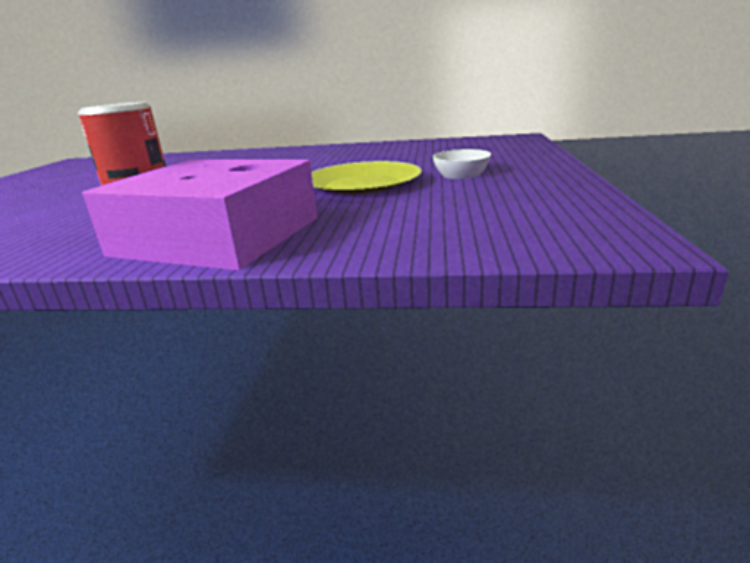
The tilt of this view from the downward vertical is 65°.
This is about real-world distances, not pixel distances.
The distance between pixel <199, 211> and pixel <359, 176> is 0.311m.
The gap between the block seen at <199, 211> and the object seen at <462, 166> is 0.192m.
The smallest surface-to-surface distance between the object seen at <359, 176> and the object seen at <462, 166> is 0.022m.
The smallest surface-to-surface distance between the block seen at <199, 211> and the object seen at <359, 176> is 0.058m.
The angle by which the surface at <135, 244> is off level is 90°.
